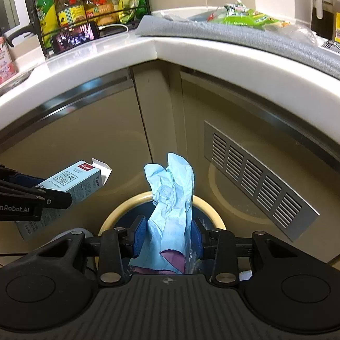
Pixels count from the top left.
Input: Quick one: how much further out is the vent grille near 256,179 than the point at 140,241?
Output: The vent grille near 256,179 is 15.8 centimeters farther back.
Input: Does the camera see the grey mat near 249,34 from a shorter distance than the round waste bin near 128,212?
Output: yes
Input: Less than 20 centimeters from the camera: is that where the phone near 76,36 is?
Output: no
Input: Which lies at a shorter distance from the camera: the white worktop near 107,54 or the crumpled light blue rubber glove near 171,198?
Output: Closer: the crumpled light blue rubber glove
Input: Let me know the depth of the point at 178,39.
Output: Its depth is about 24.8 centimeters.
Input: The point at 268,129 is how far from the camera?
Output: About 20.7 centimeters.
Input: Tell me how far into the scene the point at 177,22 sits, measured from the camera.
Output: Its depth is about 25.4 centimeters.
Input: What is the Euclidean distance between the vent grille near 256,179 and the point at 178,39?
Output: Approximately 24.0 centimeters.
